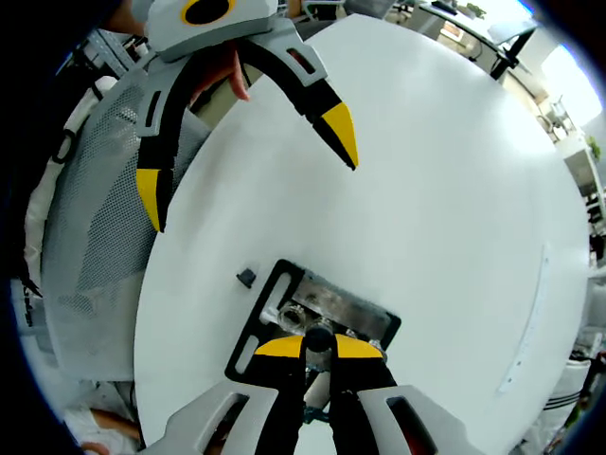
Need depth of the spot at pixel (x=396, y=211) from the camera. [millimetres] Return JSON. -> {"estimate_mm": 198}
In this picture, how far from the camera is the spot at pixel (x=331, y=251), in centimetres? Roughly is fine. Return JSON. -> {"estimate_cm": 19}
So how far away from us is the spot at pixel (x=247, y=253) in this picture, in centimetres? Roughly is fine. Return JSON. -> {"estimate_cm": 20}
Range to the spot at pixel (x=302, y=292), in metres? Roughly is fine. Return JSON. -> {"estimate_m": 0.15}
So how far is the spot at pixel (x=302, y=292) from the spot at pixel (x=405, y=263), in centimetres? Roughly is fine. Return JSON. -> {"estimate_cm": 11}
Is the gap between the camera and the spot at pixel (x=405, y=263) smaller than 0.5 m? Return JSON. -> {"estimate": true}
